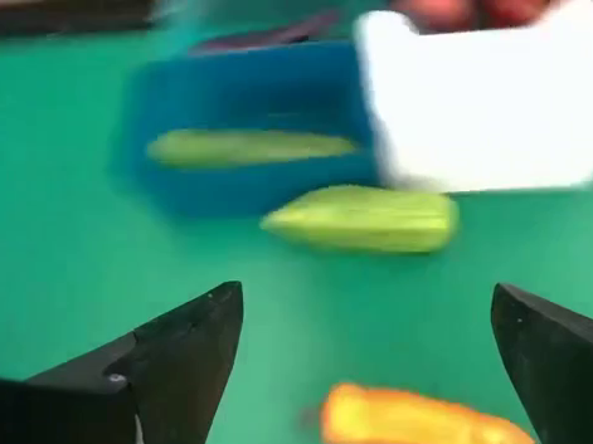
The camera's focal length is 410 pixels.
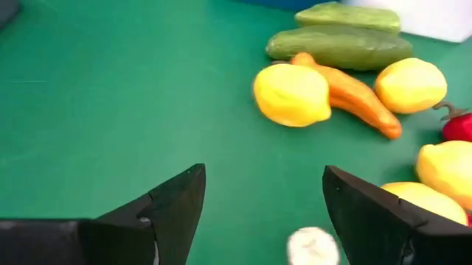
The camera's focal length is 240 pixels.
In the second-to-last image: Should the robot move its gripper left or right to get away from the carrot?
left

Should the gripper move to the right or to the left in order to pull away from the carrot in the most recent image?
left

